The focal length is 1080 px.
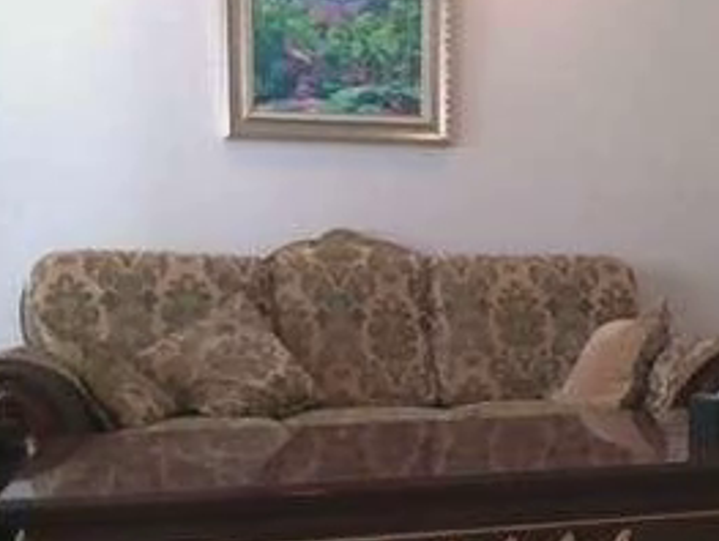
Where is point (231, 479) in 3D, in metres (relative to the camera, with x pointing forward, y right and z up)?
(1.791, -0.213, -0.350)

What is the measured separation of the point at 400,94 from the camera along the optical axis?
396.1 centimetres

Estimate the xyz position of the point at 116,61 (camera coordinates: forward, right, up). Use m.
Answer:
(3.790, -0.801, 0.681)

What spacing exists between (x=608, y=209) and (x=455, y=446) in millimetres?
2211

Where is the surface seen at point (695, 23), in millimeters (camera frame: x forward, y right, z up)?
(4195, 1294, 942)

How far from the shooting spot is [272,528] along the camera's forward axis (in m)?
1.75

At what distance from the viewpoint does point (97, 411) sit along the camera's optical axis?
9.579 ft

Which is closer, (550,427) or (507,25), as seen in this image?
(550,427)

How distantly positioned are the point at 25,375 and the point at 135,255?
77.9 cm

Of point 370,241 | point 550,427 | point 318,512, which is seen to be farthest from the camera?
point 370,241

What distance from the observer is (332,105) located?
3.92m

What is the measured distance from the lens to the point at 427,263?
373.3cm

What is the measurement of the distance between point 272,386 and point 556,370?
1.01 metres

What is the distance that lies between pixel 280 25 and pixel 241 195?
1.951 ft

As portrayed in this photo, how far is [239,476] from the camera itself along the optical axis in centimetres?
182.2

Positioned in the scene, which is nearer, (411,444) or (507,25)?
(411,444)

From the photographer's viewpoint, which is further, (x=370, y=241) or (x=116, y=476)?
(x=370, y=241)

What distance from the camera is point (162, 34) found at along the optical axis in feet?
12.53

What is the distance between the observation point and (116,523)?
170.5 cm

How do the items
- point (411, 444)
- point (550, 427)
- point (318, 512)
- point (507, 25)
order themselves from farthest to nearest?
point (507, 25) > point (550, 427) > point (411, 444) > point (318, 512)

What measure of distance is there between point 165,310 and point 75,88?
2.779 ft

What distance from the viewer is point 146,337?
341.5cm

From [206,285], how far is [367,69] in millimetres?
1010
